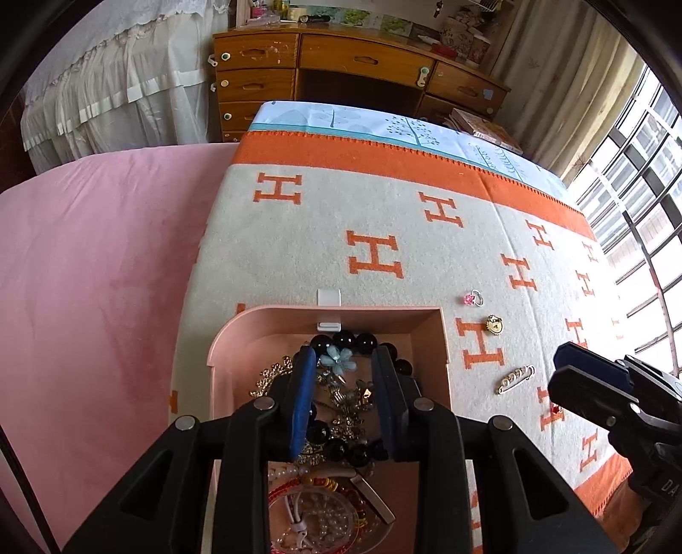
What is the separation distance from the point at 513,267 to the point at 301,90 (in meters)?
1.038

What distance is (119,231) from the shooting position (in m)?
0.333

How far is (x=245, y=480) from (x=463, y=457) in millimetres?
55

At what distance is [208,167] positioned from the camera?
416 mm

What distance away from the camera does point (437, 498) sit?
0.042m

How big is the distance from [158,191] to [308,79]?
79.1cm

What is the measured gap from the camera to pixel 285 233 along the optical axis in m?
0.218

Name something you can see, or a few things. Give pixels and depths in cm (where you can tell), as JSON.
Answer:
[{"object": "pink sheet", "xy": [98, 277]}, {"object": "pink open box", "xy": [239, 336], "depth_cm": 14.1}, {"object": "H-patterned blanket", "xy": [383, 204], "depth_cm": 25.1}, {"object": "pink-stone ring", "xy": [473, 297]}, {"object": "pearl pin", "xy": [515, 379], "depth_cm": 18.0}, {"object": "small red bead", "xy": [555, 410]}]

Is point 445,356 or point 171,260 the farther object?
point 171,260

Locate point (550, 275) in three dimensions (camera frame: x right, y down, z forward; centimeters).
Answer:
(26.6, -1.7, 25.2)

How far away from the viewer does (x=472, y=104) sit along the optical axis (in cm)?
76.6

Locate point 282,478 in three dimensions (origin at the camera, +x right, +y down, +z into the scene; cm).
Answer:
(-3.5, 11.6, 12.7)

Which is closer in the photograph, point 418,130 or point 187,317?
point 187,317

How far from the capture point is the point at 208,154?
0.434 meters

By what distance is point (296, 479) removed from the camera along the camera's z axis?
113 millimetres

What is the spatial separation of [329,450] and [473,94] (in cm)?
118.0

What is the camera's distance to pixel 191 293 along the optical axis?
0.182 metres
